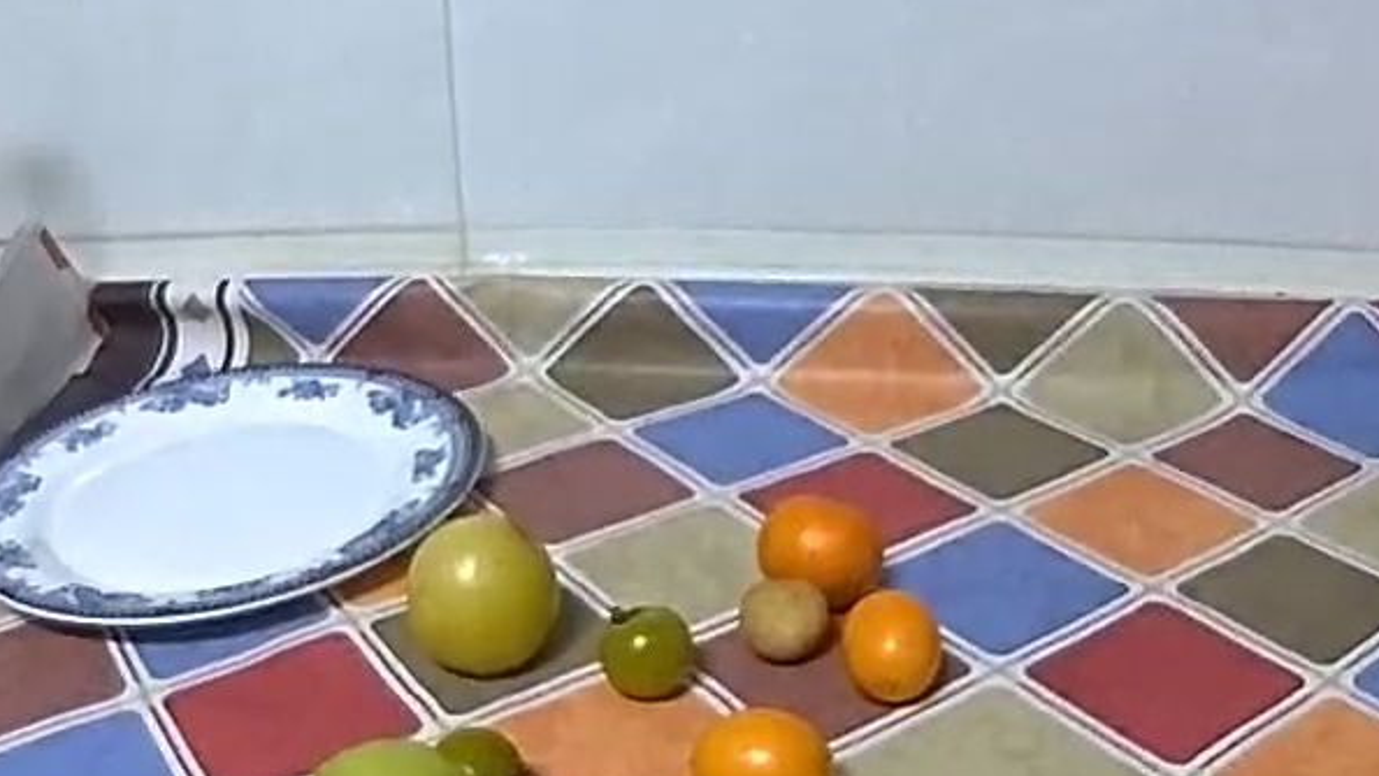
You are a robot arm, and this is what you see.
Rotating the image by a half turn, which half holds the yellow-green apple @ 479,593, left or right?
right
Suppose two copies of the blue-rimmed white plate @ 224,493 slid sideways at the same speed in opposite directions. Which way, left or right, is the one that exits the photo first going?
left
